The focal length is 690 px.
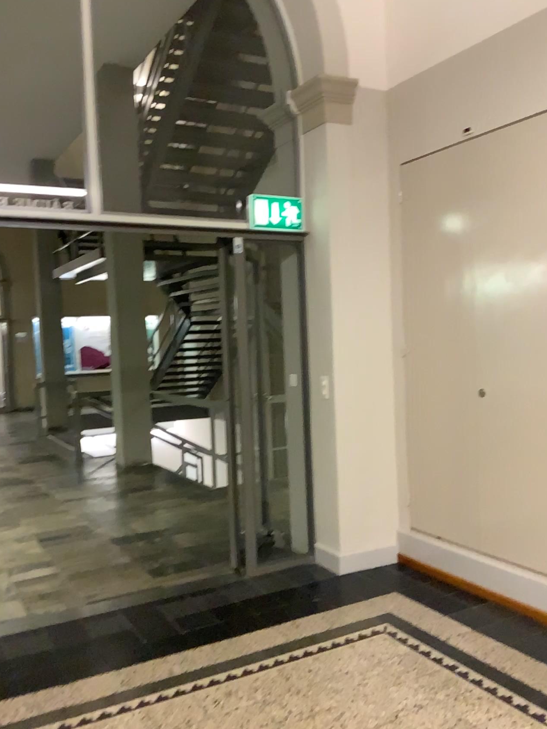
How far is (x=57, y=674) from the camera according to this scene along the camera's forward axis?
3.08 m

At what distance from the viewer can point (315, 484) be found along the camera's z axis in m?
4.43

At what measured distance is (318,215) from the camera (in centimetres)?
421

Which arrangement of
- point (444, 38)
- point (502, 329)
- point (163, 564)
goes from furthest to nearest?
point (163, 564), point (444, 38), point (502, 329)

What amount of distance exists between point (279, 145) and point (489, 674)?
3.38m

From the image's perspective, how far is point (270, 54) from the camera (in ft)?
15.0

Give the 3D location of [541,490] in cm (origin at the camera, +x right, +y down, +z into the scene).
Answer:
(133, 63, 338)

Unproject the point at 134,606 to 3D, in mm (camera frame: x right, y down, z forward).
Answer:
(-776, 1355, 3842)

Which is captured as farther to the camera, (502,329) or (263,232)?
(263,232)

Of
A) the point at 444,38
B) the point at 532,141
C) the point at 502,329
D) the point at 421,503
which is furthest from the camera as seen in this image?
the point at 421,503

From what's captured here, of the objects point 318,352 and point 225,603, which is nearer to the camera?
point 225,603

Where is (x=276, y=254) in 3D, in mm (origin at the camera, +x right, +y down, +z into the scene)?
(22, -748, 4681)

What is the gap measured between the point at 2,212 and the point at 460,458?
2.84 m

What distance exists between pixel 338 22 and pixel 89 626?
375cm

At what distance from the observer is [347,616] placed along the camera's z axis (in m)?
3.60

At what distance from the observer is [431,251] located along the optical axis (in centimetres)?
402

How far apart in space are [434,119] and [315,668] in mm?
3011

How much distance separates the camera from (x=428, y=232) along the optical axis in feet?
13.3

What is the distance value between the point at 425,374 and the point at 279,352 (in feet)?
3.37

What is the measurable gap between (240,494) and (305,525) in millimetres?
605

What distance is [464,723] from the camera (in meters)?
2.58

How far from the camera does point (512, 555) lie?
141 inches

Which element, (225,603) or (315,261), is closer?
(225,603)
